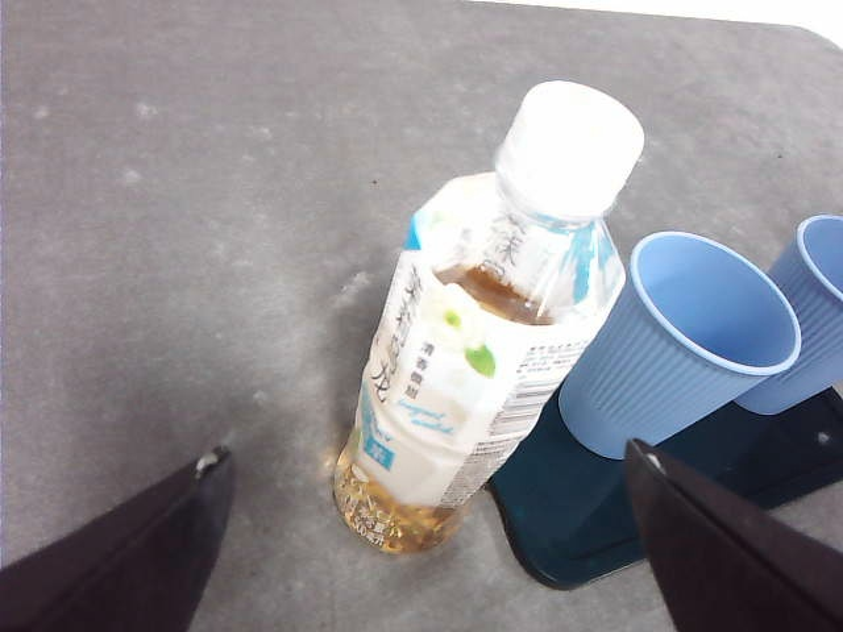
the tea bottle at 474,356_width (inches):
2.3
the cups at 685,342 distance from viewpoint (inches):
9.7
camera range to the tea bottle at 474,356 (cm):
16.2
